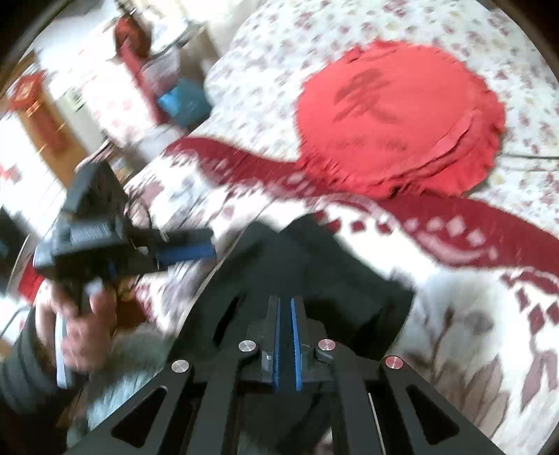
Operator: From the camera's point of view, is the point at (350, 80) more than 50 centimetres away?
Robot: no
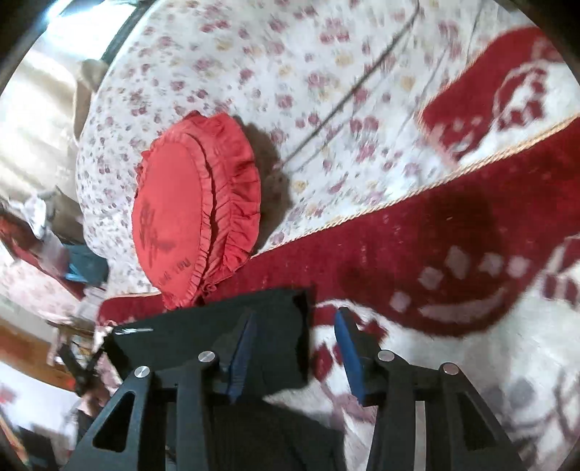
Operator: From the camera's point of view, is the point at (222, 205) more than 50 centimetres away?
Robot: no
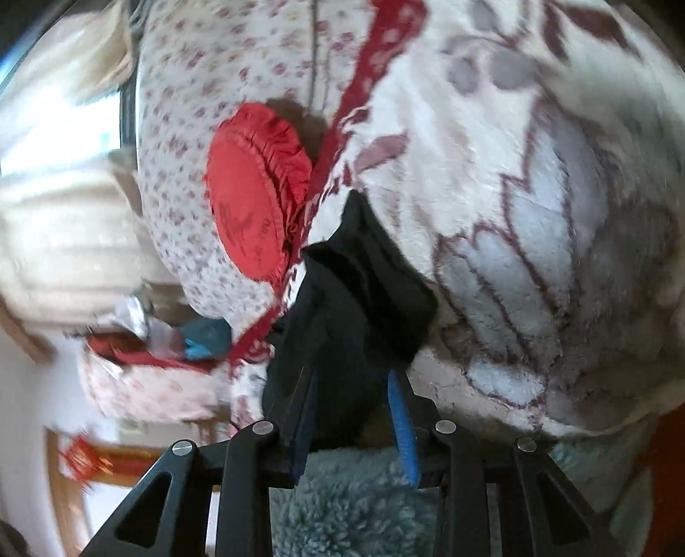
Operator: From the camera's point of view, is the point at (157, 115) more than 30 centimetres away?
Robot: yes
